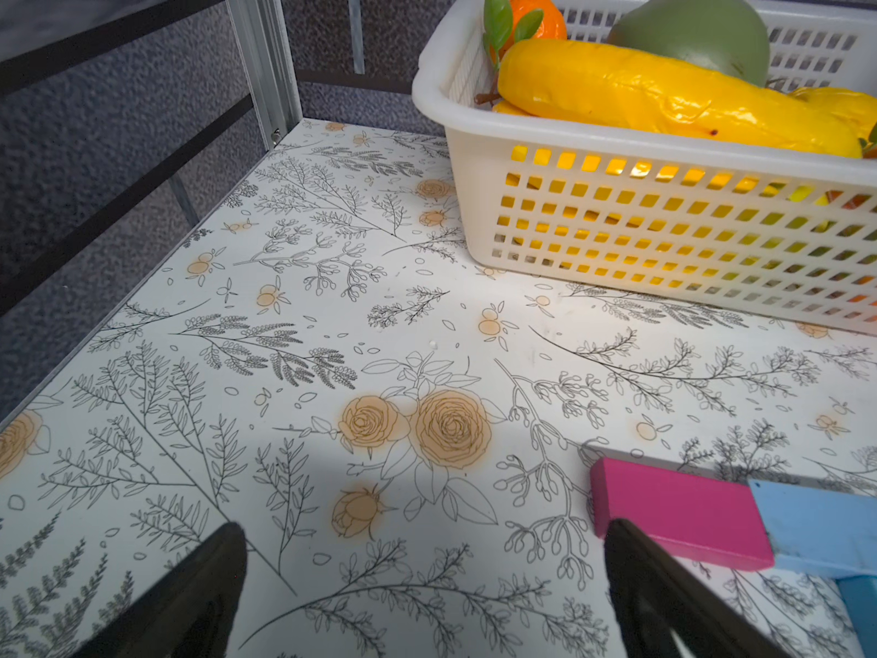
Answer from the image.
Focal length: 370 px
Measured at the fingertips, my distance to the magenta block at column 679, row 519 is 11.6 centimeters.
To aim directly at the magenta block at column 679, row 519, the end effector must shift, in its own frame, down.
